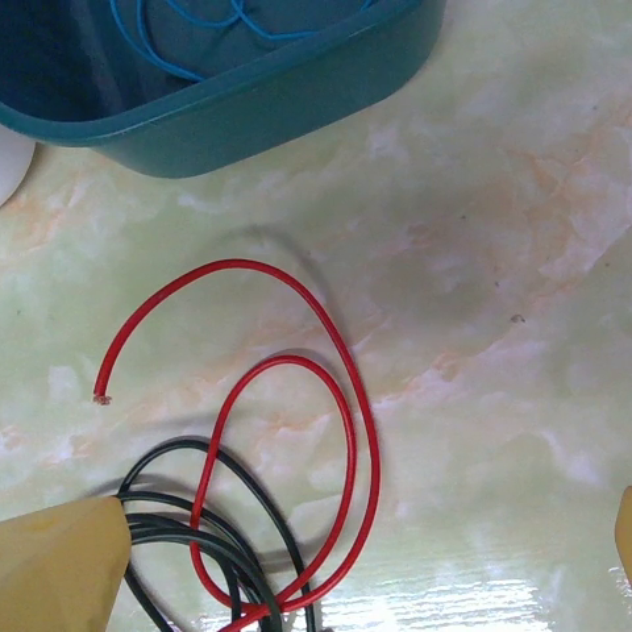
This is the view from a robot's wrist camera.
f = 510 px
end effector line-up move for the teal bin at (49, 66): Left by 11.6 cm, then up by 7.8 cm.
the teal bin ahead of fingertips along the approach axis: 13.8 cm.
